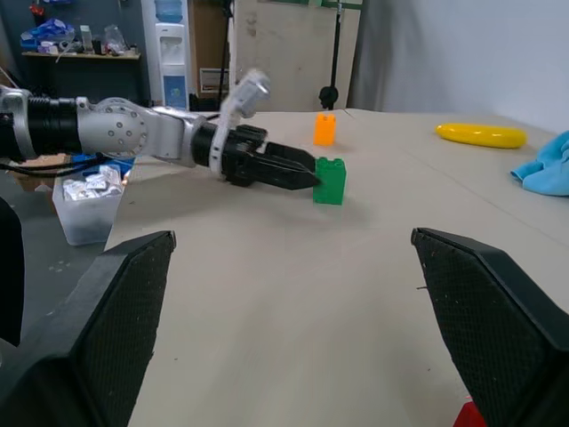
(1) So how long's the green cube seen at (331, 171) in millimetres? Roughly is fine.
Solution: I'd put the green cube seen at (331, 171) at 44mm.
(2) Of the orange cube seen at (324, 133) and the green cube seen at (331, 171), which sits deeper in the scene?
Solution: The farther one is the orange cube.
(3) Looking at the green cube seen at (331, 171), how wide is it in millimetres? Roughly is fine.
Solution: roughly 25mm
